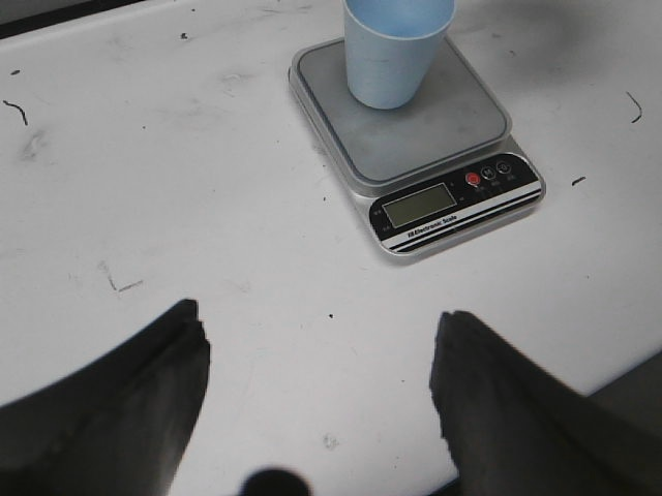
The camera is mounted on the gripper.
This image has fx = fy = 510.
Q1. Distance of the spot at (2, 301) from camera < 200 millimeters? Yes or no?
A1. no

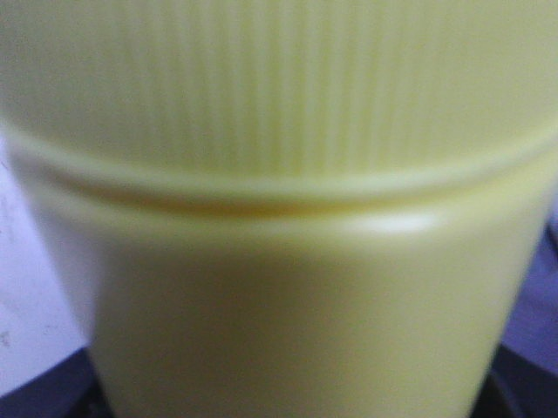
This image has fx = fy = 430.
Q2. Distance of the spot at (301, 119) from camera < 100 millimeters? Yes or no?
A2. yes

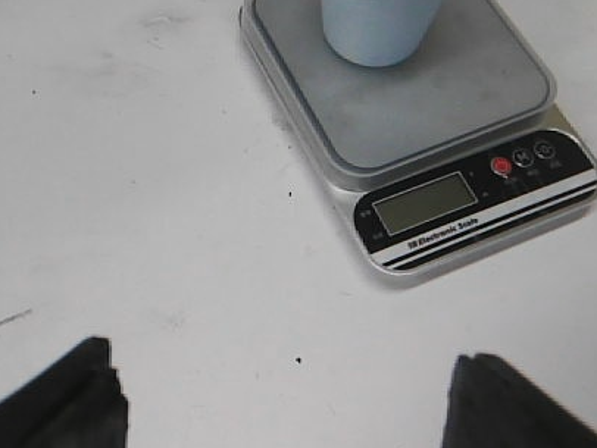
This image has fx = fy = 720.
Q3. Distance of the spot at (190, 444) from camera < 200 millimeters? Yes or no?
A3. no

